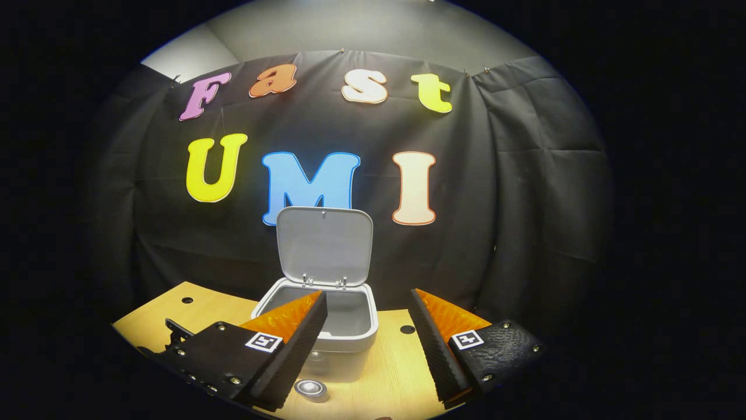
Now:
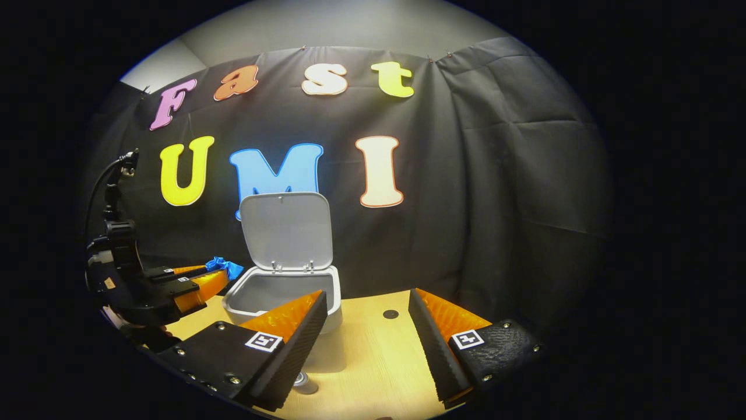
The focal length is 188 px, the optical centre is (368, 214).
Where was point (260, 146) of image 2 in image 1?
[296, 150]
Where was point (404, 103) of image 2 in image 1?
[442, 119]
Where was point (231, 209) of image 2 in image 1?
[259, 211]
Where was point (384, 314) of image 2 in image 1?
[401, 329]
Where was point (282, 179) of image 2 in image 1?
[315, 187]
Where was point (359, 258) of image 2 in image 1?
[383, 273]
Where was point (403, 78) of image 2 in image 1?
[442, 92]
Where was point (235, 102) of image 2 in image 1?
[271, 101]
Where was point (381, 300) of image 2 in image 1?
[399, 315]
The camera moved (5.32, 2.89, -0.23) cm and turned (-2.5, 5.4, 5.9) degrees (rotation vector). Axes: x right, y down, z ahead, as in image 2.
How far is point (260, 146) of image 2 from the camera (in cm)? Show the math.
In image 1: (296, 150)
Lens distortion: too large to triangulate
Depth by eye ≈ 55.8 cm
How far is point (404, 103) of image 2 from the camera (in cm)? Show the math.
In image 1: (442, 119)
Lens distortion: too large to triangulate
Depth by eye ≈ 68.1 cm
